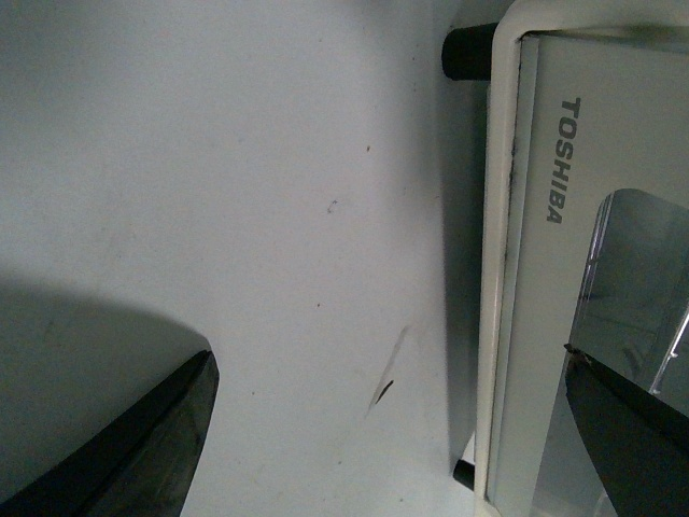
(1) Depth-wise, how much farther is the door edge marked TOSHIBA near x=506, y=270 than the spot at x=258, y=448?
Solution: I'd say 44 mm.
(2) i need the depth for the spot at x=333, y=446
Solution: The spot at x=333, y=446 sits about 162 mm away.
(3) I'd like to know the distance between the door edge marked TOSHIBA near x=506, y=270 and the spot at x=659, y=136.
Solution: 71 mm
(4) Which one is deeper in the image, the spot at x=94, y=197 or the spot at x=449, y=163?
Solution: Farther: the spot at x=449, y=163
